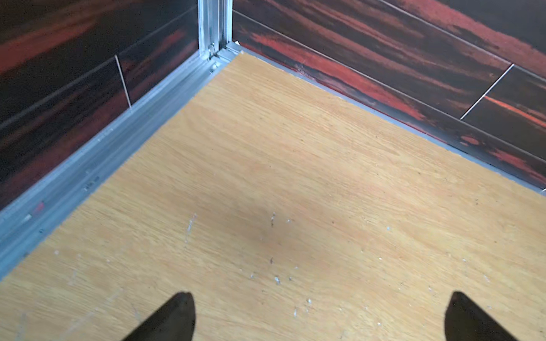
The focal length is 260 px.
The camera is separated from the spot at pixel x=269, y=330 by 24.5 cm.
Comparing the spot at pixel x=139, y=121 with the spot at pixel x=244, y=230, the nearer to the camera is the spot at pixel x=244, y=230.
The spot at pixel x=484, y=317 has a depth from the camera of 6.3 cm.
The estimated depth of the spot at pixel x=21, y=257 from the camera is 25.9 cm.
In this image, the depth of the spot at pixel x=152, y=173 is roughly 31.4 cm.
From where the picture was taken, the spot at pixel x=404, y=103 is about 43.3 cm away.
